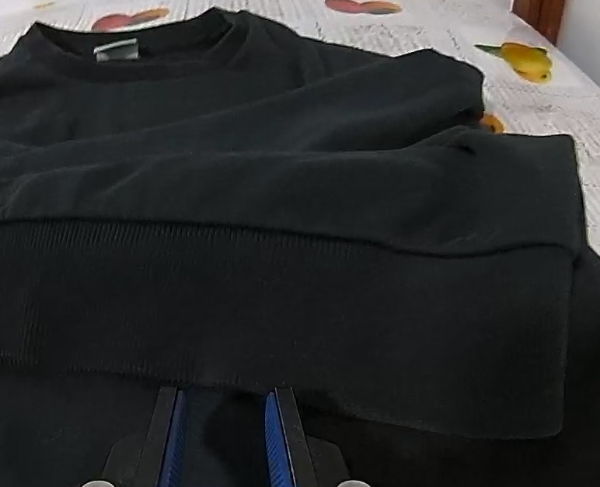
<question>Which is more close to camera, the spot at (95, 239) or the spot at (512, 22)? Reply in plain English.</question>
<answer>The spot at (95, 239) is the nearer one.</answer>
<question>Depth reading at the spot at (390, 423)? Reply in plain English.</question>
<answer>133mm.</answer>
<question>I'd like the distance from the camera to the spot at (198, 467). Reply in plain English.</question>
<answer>Looks like 128mm.</answer>
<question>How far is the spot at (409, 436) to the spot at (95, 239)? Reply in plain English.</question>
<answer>I'd say 121mm.</answer>
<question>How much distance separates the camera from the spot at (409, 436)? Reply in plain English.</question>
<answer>134mm from the camera.</answer>
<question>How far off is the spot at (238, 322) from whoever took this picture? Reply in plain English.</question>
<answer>Roughly 147mm.</answer>
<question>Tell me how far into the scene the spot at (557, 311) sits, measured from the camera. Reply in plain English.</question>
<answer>I'd say 134mm.</answer>
